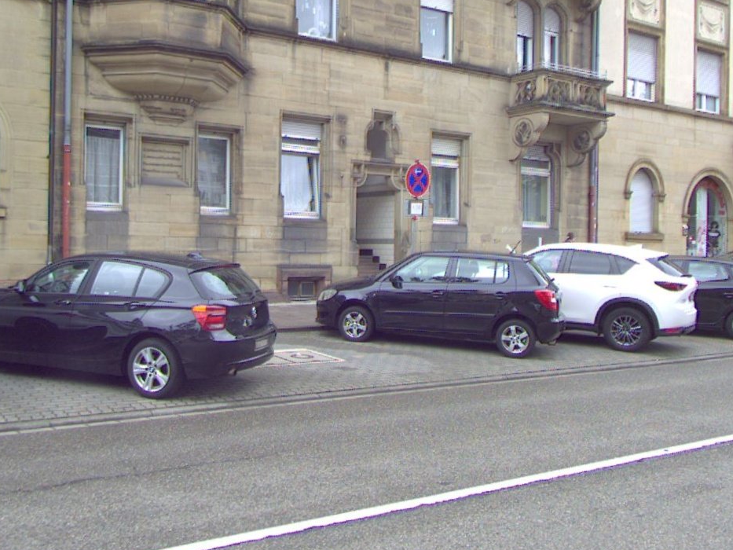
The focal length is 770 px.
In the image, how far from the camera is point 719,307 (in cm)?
1576

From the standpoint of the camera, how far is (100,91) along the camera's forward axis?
44.4ft

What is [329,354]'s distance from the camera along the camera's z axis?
10736 millimetres

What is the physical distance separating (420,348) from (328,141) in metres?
6.63

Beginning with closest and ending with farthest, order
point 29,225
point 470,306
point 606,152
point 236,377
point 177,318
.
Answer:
point 177,318, point 236,377, point 470,306, point 29,225, point 606,152

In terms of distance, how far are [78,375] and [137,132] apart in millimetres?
7035

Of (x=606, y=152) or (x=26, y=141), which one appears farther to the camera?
(x=606, y=152)

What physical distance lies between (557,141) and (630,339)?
374 inches

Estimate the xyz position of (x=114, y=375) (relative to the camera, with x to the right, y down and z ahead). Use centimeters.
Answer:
(-285, 110, 849)

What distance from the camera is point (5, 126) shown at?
12.5 metres

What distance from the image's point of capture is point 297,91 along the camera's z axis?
16203 millimetres

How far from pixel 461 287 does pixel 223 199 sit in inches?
229

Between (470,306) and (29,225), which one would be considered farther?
(29,225)

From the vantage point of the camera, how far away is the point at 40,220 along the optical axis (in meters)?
13.0

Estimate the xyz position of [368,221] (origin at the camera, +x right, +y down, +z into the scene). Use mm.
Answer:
(11, -1283, 19190)

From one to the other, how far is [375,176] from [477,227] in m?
2.88

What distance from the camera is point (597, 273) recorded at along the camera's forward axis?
44.3 ft

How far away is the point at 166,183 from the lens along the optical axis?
1441cm

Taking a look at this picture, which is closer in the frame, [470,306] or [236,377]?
[236,377]

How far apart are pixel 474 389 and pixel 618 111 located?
16371 millimetres

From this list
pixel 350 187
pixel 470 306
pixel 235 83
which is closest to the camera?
pixel 470 306

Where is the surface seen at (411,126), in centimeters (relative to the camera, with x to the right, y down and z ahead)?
(101, -332, 1825)

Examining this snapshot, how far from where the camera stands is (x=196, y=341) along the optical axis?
7.70 meters
